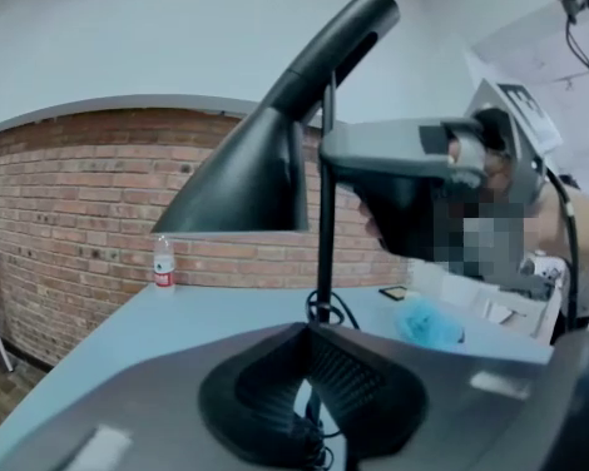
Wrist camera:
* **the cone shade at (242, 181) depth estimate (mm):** 112
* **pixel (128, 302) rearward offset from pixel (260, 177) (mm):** 344
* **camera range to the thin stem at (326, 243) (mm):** 128
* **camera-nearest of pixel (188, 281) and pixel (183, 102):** pixel (183, 102)
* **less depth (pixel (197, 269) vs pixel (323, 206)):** pixel (323, 206)
